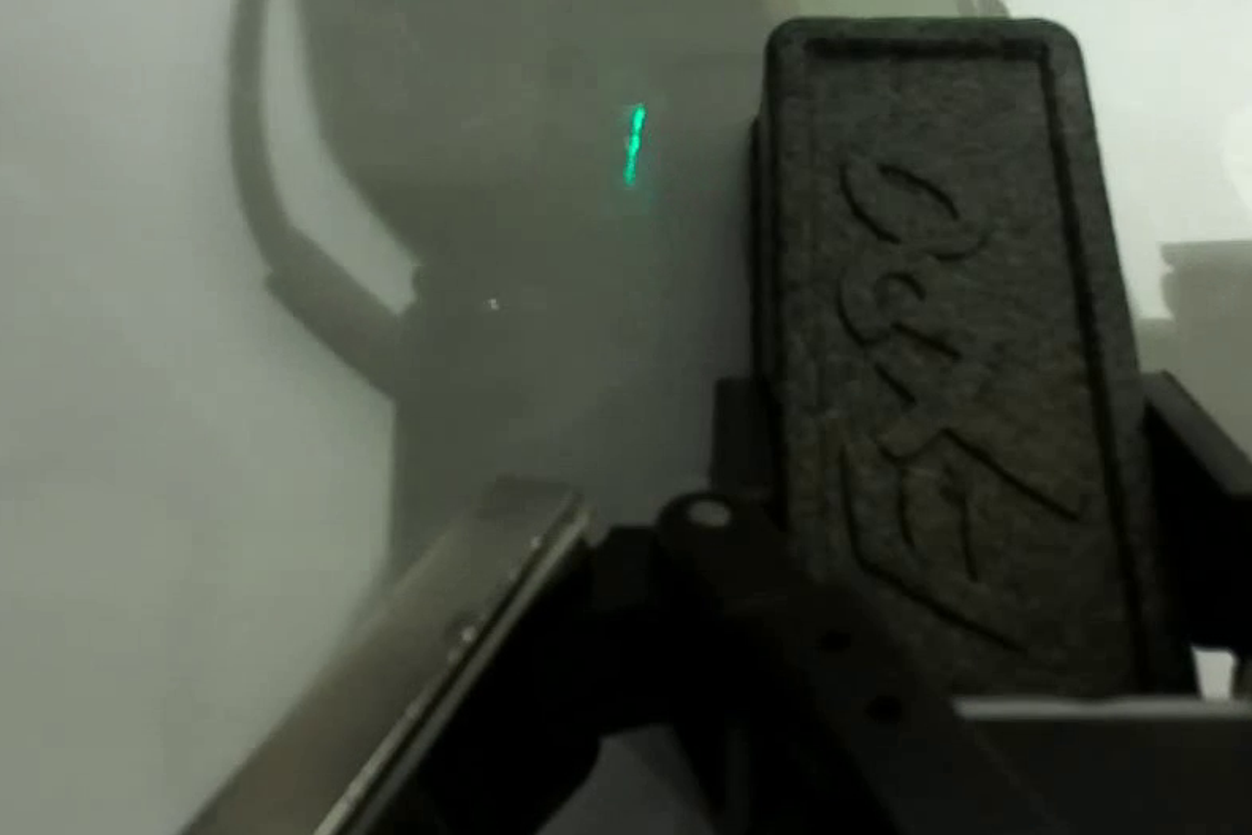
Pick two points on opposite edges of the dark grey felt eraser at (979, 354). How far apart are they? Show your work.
Real span ≈ 5.0 cm
Endpoints: (772, 387), (1131, 331)
Apparent span = √((1131 - 772)² + (387 - 331)²) = 363 px
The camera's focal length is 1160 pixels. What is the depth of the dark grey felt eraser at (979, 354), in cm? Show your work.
Depth = focal length · real span / apparent span = 1160 · 5.0 / 363 = 16.0 cm
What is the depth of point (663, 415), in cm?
19.0
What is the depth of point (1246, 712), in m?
0.096
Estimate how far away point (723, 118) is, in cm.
21.0
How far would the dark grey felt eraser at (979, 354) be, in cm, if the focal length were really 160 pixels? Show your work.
Depth = focal length · real span / apparent span = 160 · 5.0 / 363 = 2.2 cm
